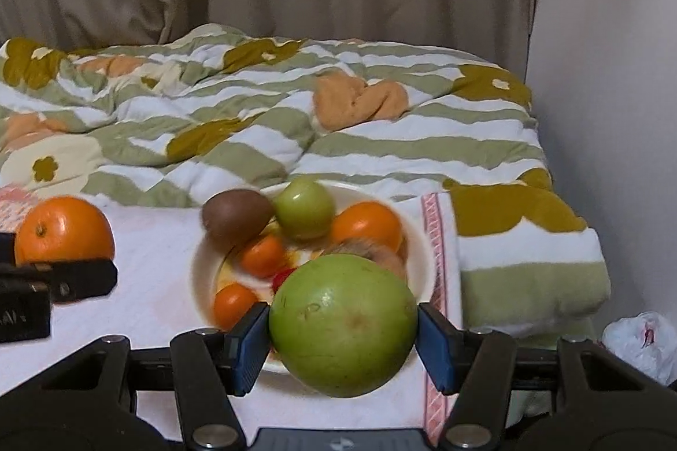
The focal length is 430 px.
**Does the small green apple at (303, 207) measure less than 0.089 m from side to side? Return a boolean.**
True

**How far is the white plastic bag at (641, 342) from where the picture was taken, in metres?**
Roughly 0.556 m.

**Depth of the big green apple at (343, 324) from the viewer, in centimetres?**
Around 11.5 cm.

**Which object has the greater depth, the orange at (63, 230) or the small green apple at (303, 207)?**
The small green apple is deeper.

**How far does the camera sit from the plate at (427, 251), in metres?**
The plate at (427, 251) sits about 0.345 m away.

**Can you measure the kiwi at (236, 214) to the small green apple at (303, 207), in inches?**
Estimated: 2.3 in.

